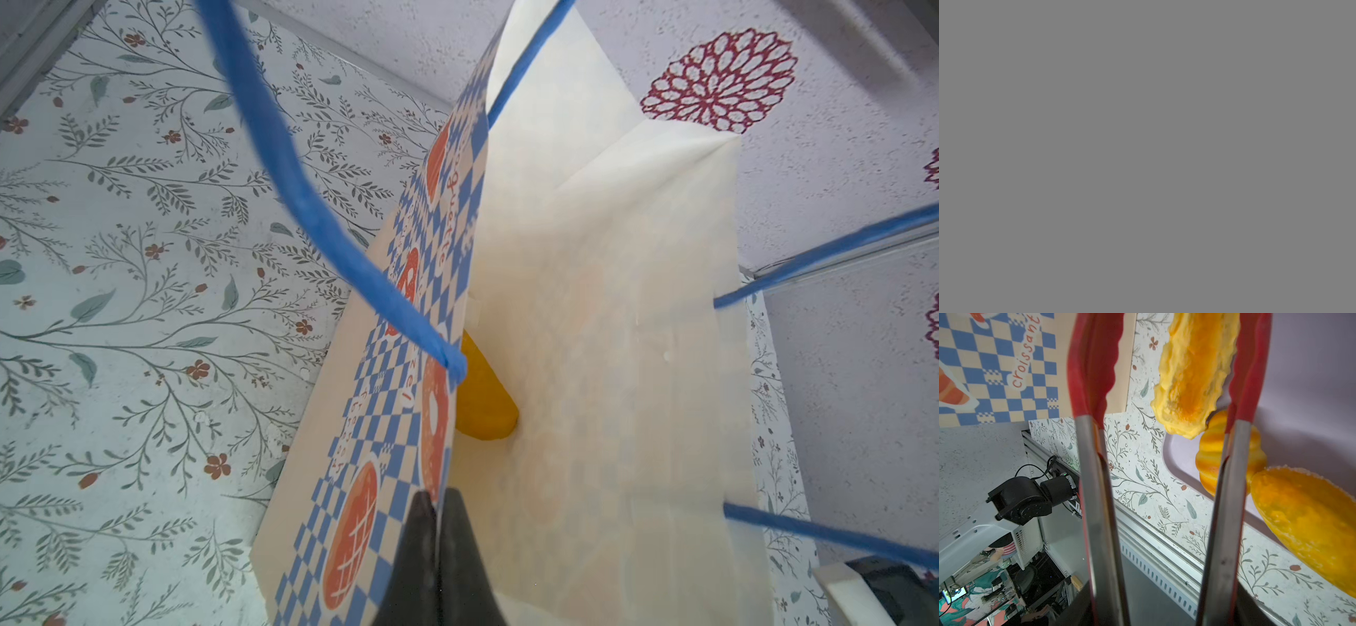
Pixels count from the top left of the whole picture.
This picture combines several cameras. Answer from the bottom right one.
Q: The ridged roll at (1194, 367): lateral and vertical shift needed to align the TCP?
A: Slide 1.2 in to the right and 3.6 in up.
Q: Would a 10 in advance of the TCP along its approach vector fall short of the ridged roll at (1194, 367)? Answer yes or no.
A: no
